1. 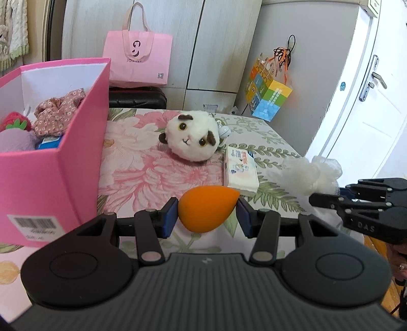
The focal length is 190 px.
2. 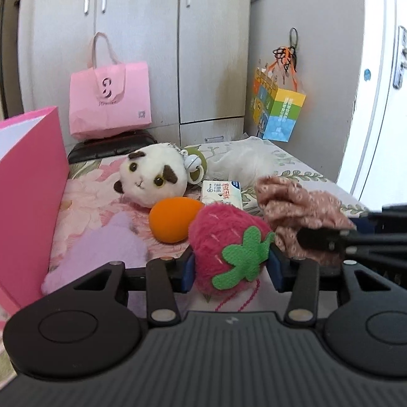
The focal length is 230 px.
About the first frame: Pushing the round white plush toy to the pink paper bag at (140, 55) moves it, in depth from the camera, farther
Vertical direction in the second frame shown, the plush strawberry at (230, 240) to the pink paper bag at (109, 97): up.
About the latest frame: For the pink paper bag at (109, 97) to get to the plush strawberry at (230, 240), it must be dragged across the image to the right.
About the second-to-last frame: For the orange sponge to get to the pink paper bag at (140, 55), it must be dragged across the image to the left.
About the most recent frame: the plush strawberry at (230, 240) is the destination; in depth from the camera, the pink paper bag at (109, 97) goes closer
